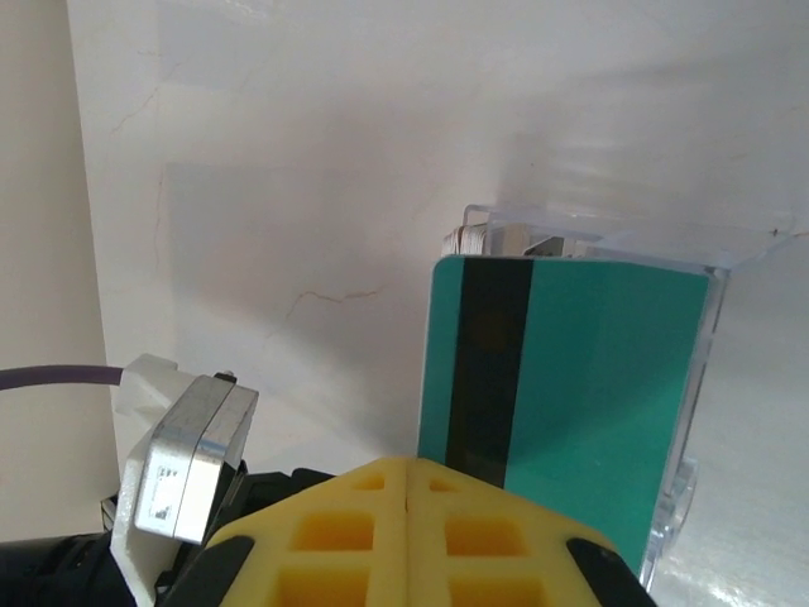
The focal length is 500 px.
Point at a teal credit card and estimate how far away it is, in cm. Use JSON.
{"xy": [558, 366], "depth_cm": 8.7}
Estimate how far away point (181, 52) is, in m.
0.372
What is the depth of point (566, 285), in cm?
8.5
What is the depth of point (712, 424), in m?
0.166
